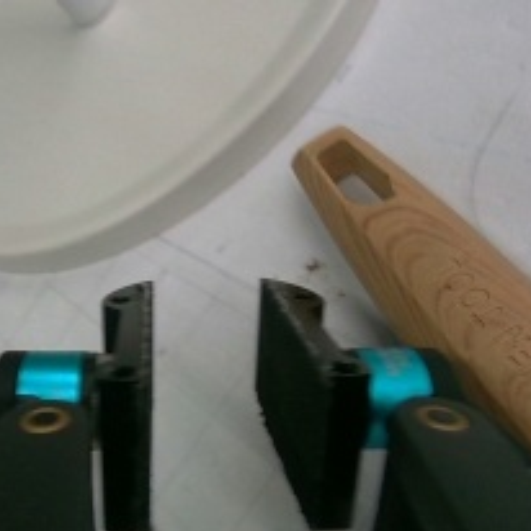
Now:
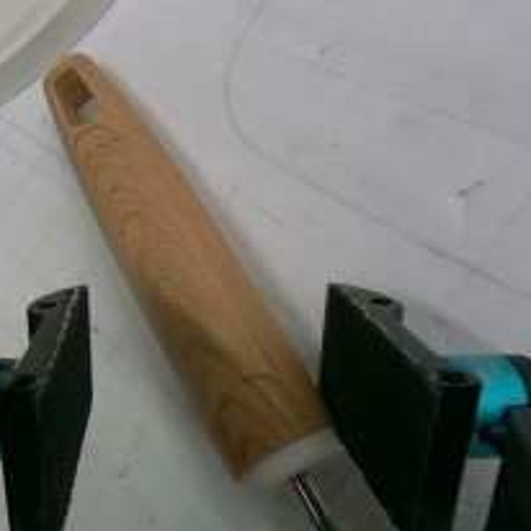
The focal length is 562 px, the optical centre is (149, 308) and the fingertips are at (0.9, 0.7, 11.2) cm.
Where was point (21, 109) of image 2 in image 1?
[194, 234]
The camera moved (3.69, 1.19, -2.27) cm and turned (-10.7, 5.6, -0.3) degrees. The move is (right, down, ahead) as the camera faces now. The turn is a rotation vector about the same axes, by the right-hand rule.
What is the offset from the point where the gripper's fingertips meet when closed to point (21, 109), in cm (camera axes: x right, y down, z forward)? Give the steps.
Match in image 1: (194, 234)
Lens distortion: small
Corrected for the turn = (194, 234) rotated by (10.7, -5.6, 0.3) degrees = (140, 124)
Shift in x = 140 − 21 = 119 px
Pixels from centre = 140 − 149 = -9 px
Depth = (focal length × move right − pixels from centre × move ahead) ÷ shift = (562 × 3.69 − (-9) × (-2.27)) ÷ 119 = (2073.78 − 20.43) ÷ 119 = 2053.35 ÷ 119 = 17.3 cm
Right of the camera = (x − centre x) × depth ÷ focal length = (21 − 149) × 17.3 ÷ 562 = -3.9 cm
Down from the camera = (y − centre y) × depth ÷ focal length = (109 − 308) × 17.3 ÷ 562 = -6.1 cm
Offset = (right, down, depth) − fingertips = (-3.9, -6.1, 17.3) − (0.9, 0.7, 11.2) = (-4.8, -6.8, 6.1) cm
Is that point where the fingertips would close? no
